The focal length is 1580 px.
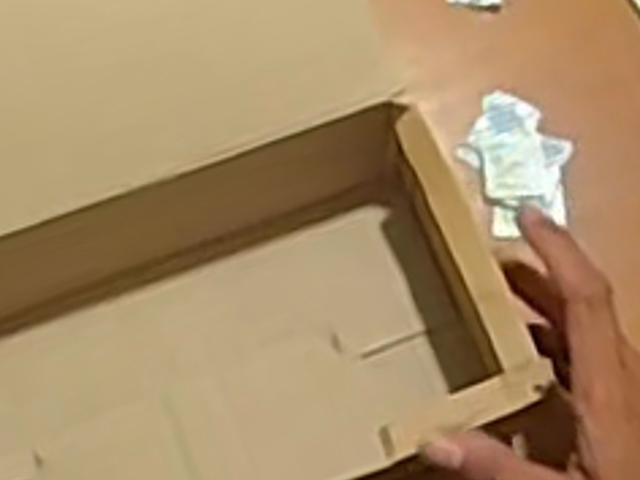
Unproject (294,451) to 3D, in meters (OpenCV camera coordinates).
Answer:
(-0.012, 0.098, 0.737)

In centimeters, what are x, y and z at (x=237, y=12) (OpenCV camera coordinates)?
(-3.6, -9.9, 68.2)

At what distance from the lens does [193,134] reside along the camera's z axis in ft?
2.274

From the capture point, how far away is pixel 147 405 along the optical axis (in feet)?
2.444

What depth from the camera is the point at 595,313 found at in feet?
2.029

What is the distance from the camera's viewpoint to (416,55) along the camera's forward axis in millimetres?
789

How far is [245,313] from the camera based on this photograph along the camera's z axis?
758 millimetres

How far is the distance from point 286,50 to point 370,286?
0.431ft

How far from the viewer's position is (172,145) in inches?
27.31

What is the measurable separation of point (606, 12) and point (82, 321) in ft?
0.990

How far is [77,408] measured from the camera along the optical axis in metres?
0.744

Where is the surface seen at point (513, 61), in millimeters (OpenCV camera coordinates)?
(96, -89, 787)

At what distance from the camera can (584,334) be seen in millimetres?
619

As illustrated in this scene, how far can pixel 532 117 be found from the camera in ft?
2.546

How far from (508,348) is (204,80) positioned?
0.175 metres
